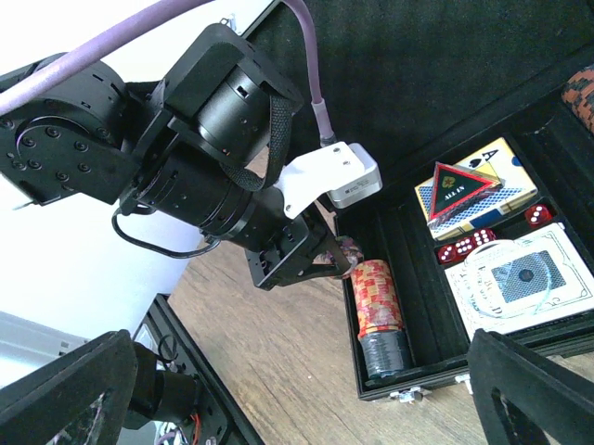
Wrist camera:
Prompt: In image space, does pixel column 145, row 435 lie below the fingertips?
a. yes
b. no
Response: a.

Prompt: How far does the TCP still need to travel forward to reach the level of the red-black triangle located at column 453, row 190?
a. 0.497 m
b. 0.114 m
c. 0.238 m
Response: c.

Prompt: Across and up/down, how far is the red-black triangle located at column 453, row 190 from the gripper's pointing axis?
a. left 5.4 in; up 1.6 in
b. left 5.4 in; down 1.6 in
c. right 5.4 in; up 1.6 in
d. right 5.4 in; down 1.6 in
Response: d.

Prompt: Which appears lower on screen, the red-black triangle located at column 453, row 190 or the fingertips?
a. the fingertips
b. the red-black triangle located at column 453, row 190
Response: a.

